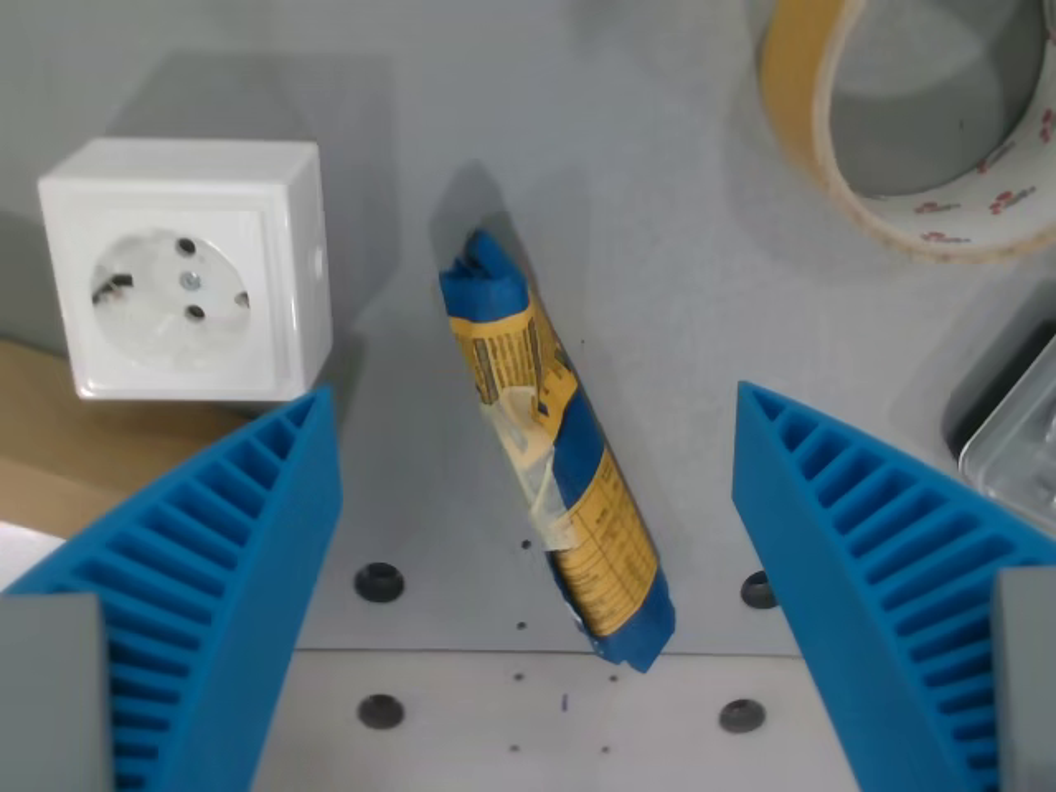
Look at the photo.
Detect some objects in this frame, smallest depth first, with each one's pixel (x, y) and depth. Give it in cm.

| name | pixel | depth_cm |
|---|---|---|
| white power socket | [185, 269] | 26.9 |
| tape roll | [1005, 207] | 27.0 |
| brown cardboard box | [66, 461] | 27.4 |
| blue yellow snack wrapper | [603, 556] | 31.4 |
| clear plastic container | [1010, 459] | 31.5 |

